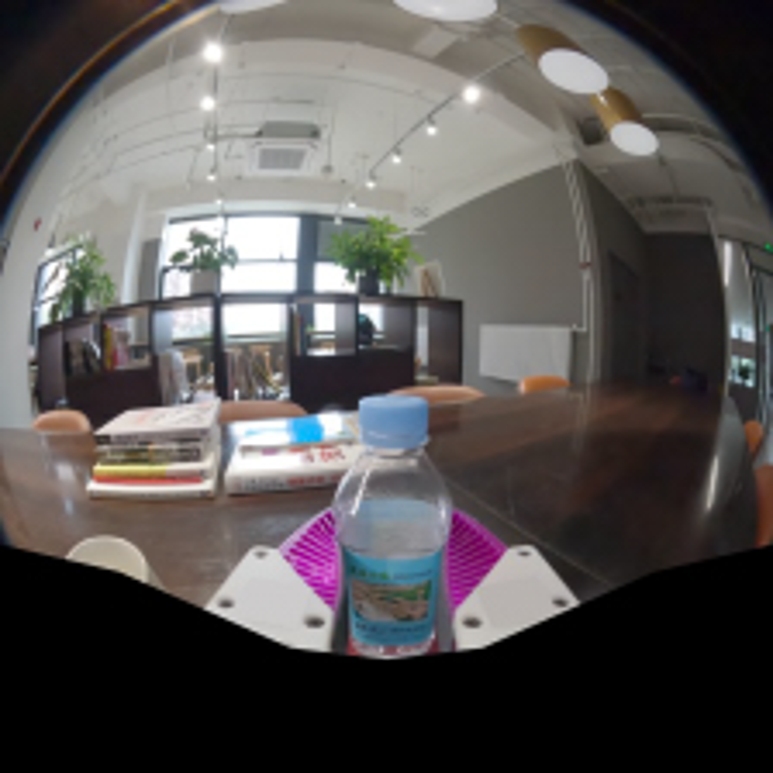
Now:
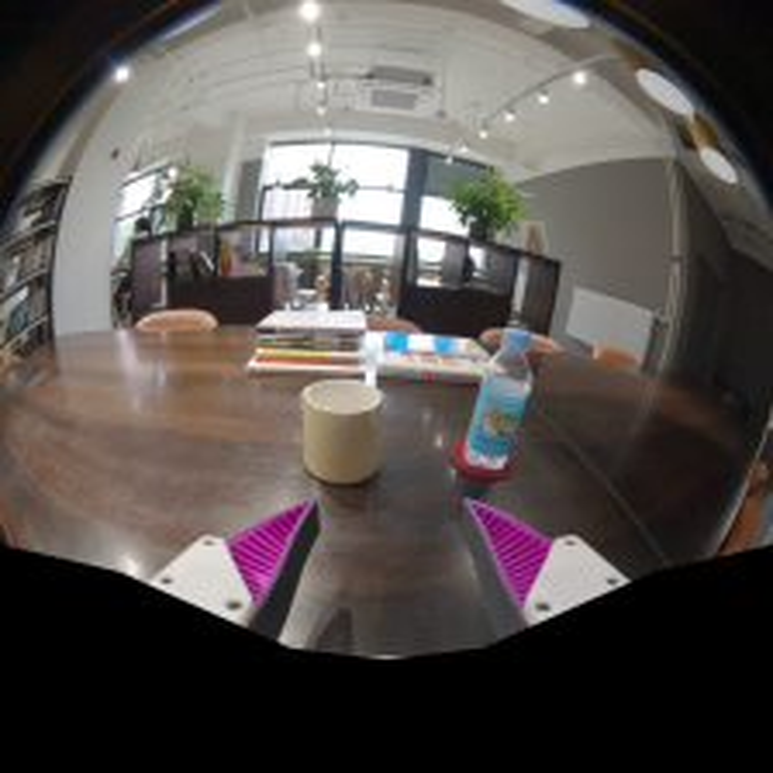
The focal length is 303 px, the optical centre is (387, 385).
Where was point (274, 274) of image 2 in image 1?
[157, 364]
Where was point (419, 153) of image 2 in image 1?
[308, 218]
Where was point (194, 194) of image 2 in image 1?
[84, 277]
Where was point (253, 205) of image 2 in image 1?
[153, 289]
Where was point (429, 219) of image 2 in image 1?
[321, 285]
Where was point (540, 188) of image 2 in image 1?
[432, 233]
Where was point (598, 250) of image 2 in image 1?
[499, 281]
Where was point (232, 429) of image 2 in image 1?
hidden
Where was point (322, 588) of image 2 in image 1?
out of view
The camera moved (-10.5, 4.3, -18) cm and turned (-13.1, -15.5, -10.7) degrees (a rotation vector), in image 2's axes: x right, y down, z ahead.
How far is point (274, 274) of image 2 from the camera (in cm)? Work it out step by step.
Match in image 1: (157, 364)
Lens distortion: too large to triangulate
Depth ≈ 155.8 cm
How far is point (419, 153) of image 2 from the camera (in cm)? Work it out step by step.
Match in image 1: (308, 218)
Lens distortion: too large to triangulate
Depth ≈ 486.8 cm
